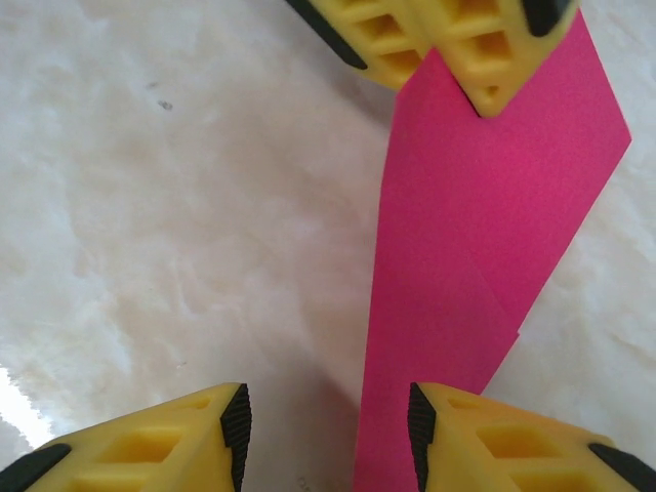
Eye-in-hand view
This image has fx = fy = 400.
[request] What's the distance to the spot at pixel (586, 349) from the camera position?
A: 14.6 centimeters
B: 23.6 centimeters
C: 9.0 centimeters
D: 5.6 centimeters
[reply] A
[request] camera to the paper plane at (482, 226) distance pls
A: 20.3 centimeters
B: 11.9 centimeters
[reply] B
[request] I need to know if the spot at pixel (26, 49) is closer than 30 centimeters to the camera.
A: No
B: Yes
[reply] B
[request] Of the two, the spot at pixel (394, 419) and the spot at pixel (422, 413), which one is farther back?
A: the spot at pixel (394, 419)
B: the spot at pixel (422, 413)
[reply] A
[request] How much is the distance from the spot at pixel (363, 74) to the paper plane at (482, 226)?
A: 21.9 centimeters
B: 5.5 centimeters
C: 43.7 centimeters
D: 11.0 centimeters
[reply] B
[request] What distance separates the spot at pixel (447, 285) from the camera?
A: 20.0 centimeters
B: 11.3 centimeters
[reply] B
[request] Is the spot at pixel (363, 74) in excess of 5 centimeters from the lens?
A: No
B: Yes
[reply] B
